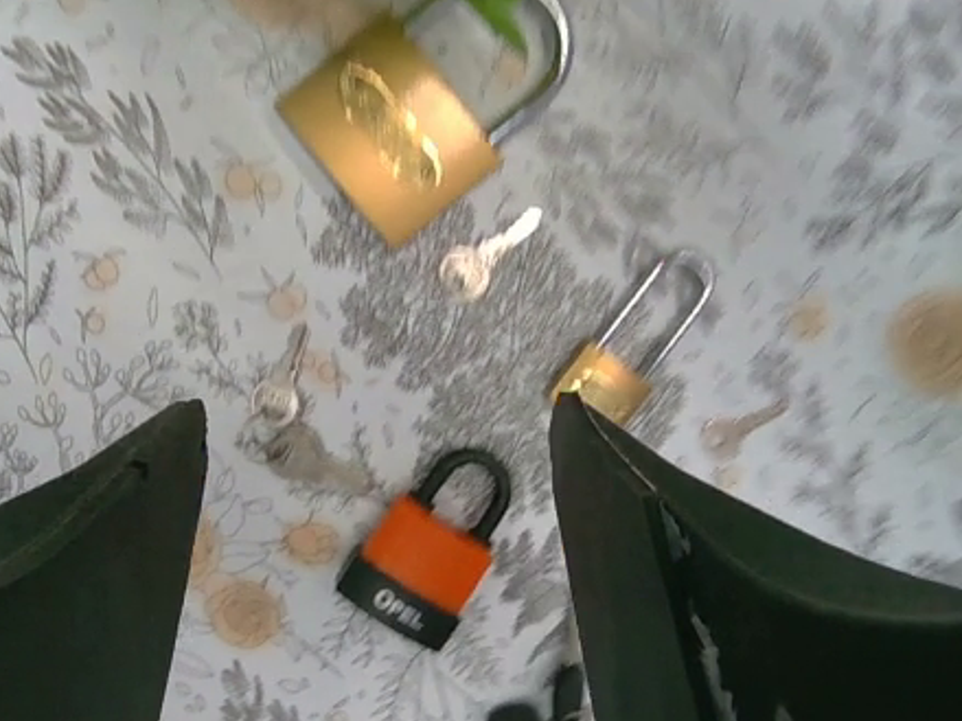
the orange padlock @ column 413, row 575 actual length: 71 mm
the orange padlock @ column 413, row 575 width: 42 mm
distance camera to the small brass padlock @ column 612, row 386: 312 mm
